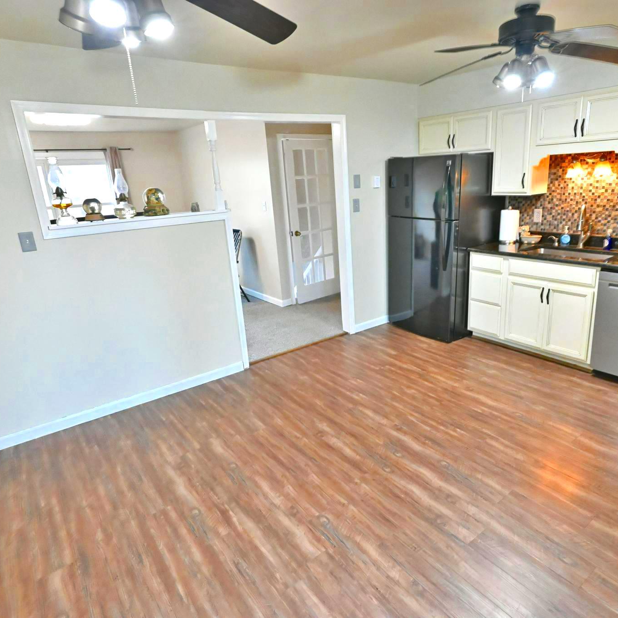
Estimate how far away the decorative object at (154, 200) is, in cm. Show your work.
Endpoints: (156, 187), (156, 216)
Real size ≈ 20.8 cm
Size in the image = 216 − 187 = 29 px
Focal length ≈ 440 px
Distance from the camera = focal length × real size ÷ size in the image = 440 × 20.8 ÷ 29 = 315.6 cm
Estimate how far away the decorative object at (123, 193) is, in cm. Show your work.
Endpoints: (121, 169), (123, 219)
Real size ≈ 35.3 cm
Size in the image = √((123 − 121)² + (219 − 169)²) = 50 px
Distance from the camera = focal length × real size ÷ size in the image = 440 × 35.3 ÷ 50 = 310.6 cm
